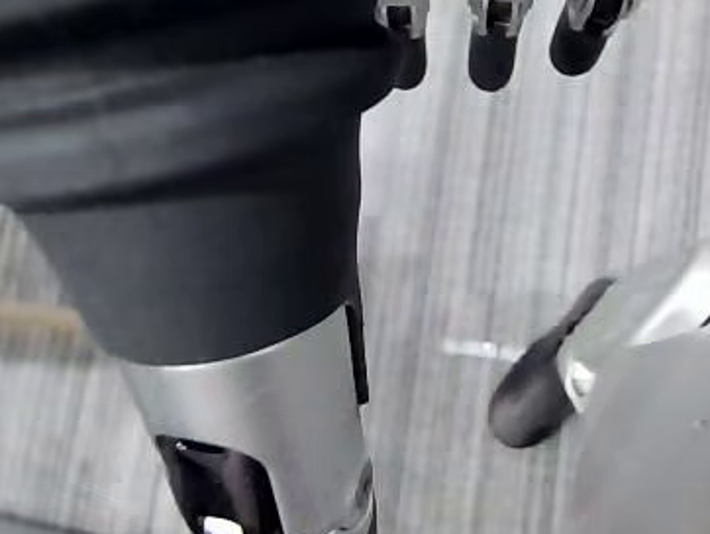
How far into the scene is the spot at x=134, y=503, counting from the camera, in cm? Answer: 70.4 centimeters
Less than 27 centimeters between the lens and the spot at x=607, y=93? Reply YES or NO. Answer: NO
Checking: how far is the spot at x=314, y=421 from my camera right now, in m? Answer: 0.066 meters
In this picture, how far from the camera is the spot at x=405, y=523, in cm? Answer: 60.8 centimeters
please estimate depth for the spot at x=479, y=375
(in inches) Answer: 23.4 inches
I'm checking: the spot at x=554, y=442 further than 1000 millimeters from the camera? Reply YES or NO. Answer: NO
